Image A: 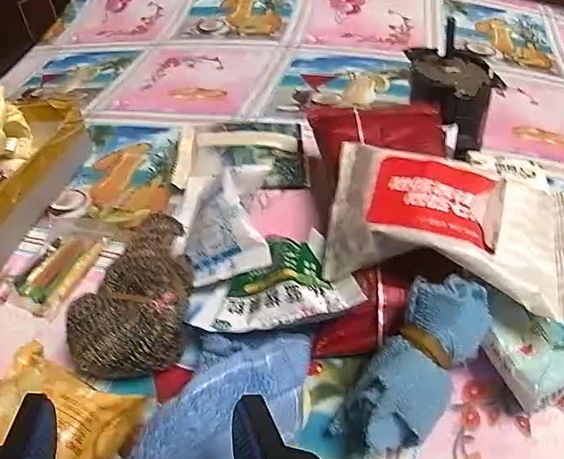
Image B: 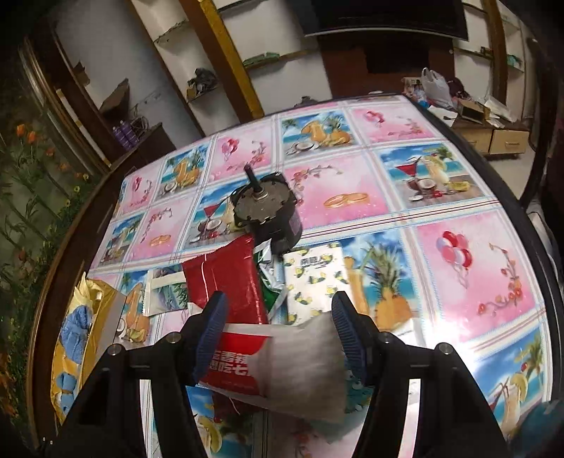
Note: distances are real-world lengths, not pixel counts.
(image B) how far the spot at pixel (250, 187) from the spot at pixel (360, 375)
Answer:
About 7.7 inches
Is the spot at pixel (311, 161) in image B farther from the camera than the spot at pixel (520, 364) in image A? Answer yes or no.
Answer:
Yes
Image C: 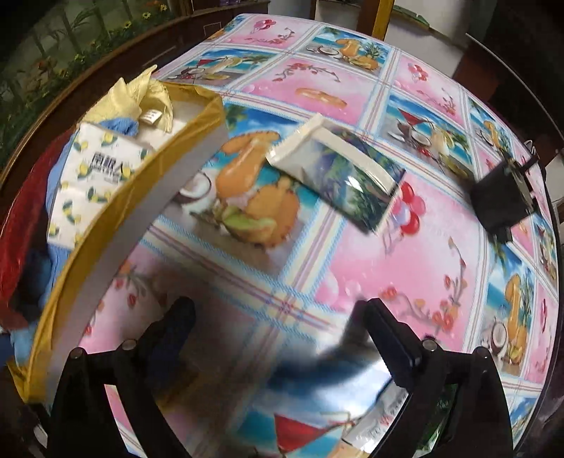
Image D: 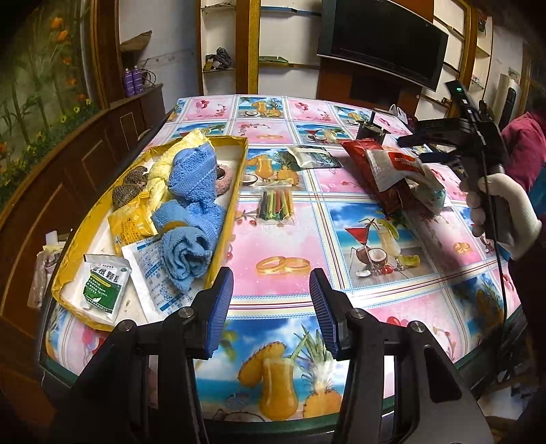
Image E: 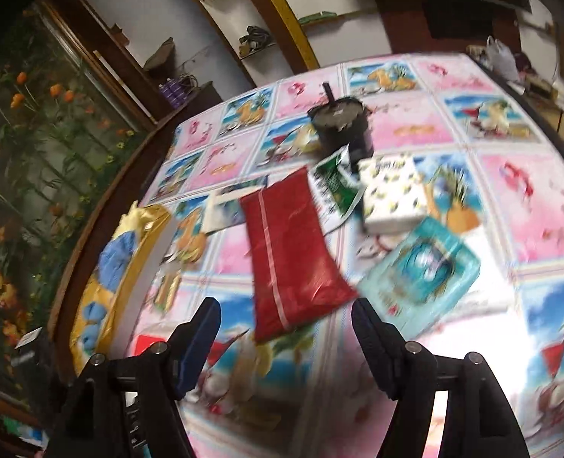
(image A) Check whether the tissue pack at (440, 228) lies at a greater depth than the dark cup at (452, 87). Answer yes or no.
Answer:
No
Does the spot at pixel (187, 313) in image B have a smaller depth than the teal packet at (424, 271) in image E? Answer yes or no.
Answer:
No
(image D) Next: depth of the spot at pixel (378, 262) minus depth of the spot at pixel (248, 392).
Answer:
About 3.6 inches
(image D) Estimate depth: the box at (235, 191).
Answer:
About 8.1 inches
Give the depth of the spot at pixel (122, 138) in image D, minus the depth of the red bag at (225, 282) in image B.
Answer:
34.5 inches
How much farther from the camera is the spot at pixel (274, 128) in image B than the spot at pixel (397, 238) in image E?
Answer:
8.6 inches
